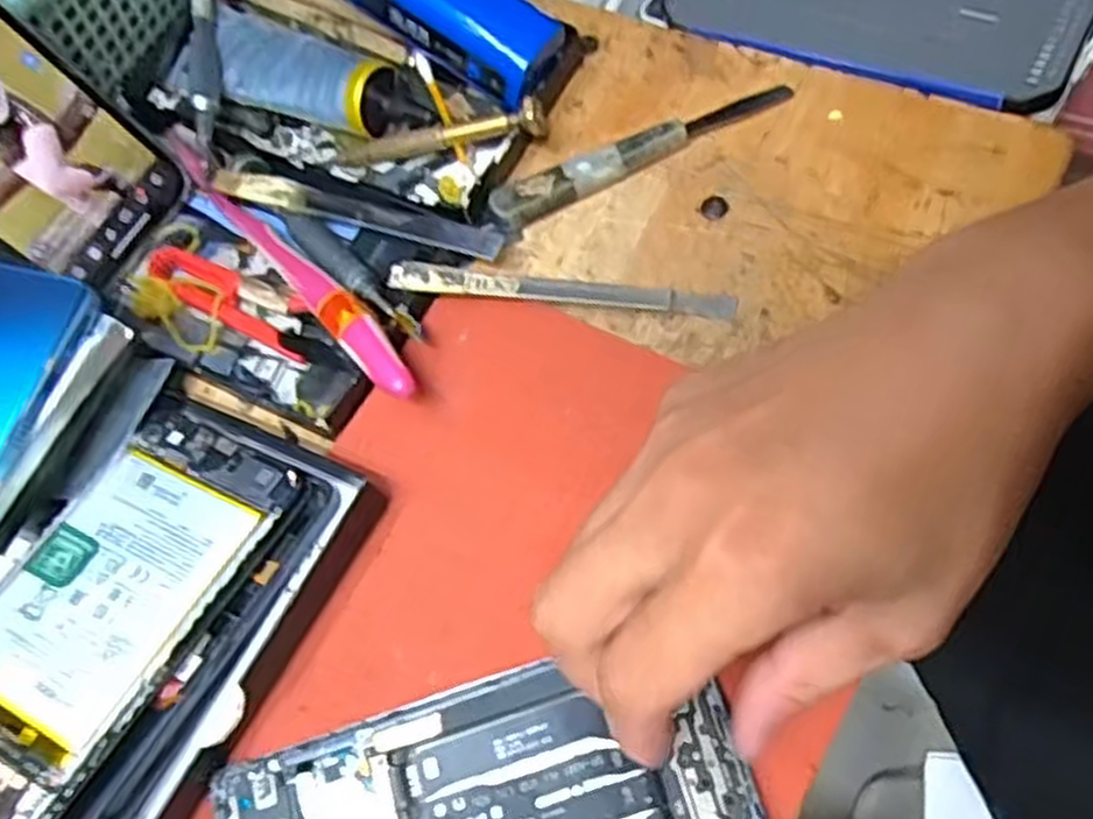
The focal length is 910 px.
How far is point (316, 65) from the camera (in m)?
0.380
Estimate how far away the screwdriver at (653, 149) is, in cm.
36.7
